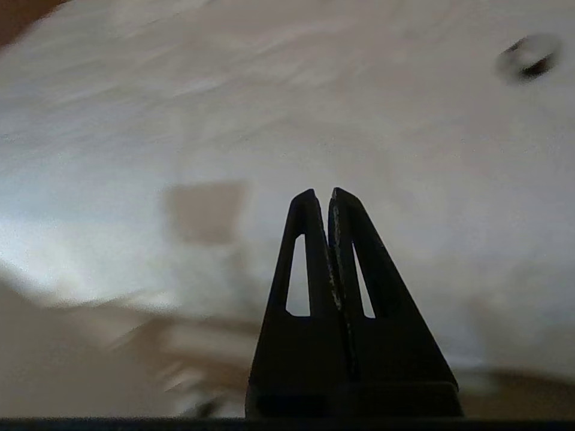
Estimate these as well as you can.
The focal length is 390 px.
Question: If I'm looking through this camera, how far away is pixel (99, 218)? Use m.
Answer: 0.563 meters

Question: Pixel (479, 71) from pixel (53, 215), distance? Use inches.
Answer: 25.6 inches

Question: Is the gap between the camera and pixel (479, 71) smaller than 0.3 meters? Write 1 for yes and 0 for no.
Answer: 0

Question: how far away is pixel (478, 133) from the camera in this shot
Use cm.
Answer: 43.3 centimeters

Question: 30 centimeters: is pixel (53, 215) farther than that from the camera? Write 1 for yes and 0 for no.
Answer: 1

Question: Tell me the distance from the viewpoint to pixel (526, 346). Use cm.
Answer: 35.3 centimeters

